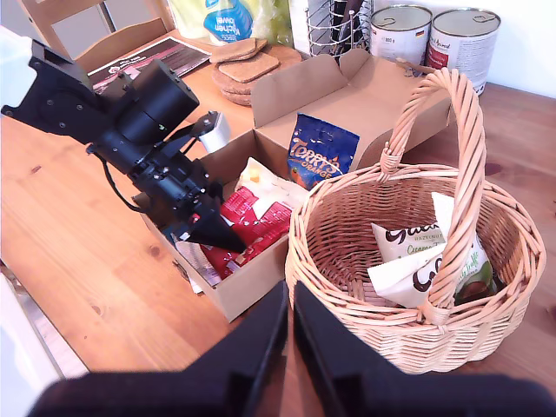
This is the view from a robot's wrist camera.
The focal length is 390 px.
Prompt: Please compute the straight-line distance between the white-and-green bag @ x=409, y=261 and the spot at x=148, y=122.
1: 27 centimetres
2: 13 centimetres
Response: 1

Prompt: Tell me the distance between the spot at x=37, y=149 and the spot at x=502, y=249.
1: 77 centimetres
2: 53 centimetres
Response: 1

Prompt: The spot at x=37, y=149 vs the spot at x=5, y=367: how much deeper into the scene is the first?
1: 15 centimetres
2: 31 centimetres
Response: 2

